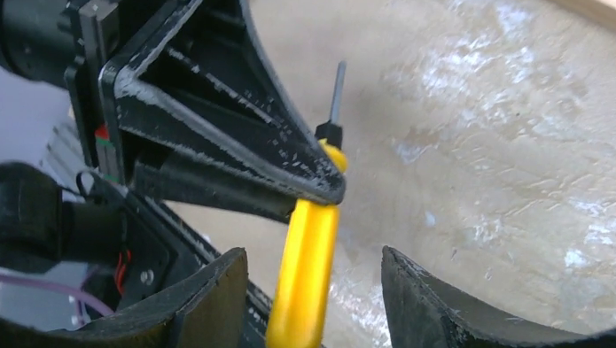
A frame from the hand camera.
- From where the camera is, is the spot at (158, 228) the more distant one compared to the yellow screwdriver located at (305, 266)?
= yes
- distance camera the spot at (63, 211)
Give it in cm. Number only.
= 36
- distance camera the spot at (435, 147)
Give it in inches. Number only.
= 9
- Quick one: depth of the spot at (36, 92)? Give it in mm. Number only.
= 578
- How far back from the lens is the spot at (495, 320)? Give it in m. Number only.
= 0.08
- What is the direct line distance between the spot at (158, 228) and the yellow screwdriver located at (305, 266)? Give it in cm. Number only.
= 31
